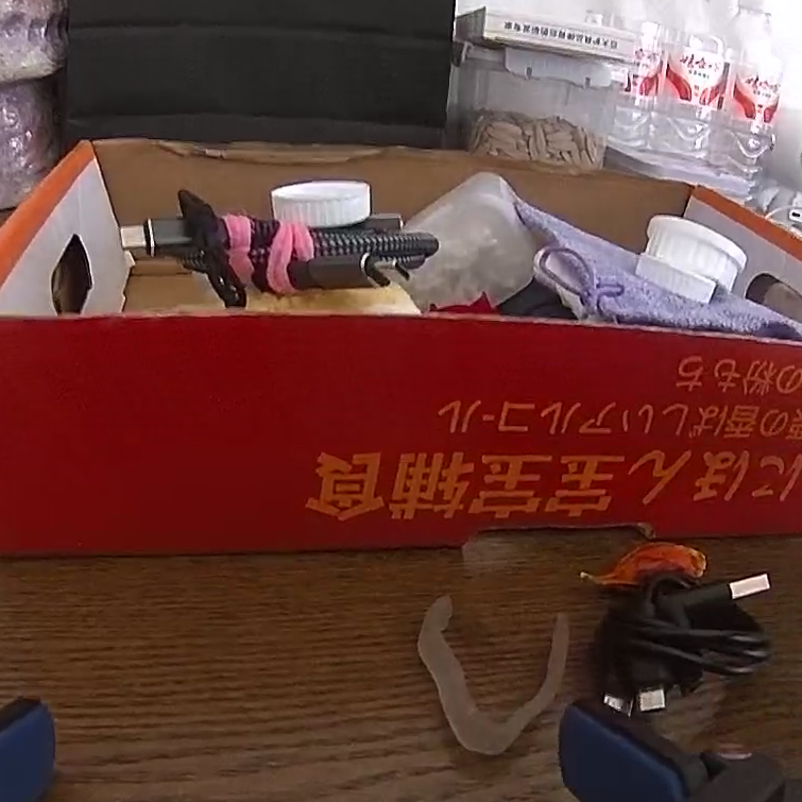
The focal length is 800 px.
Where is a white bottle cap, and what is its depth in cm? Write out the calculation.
Position in the image: (321, 200)
Edges: (272, 204), (370, 204)
Span in pixels = 370 - 272 = 98 px
Real span ≈ 2.9 cm
Depth = focal length × real span / span in pixels = 800 × 2.9 / 98 = 23.7 cm
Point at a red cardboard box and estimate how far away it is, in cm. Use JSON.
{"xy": [108, 430], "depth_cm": 18.2}
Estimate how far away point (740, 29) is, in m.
0.510
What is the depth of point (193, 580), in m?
0.204
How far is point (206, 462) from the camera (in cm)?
19.0
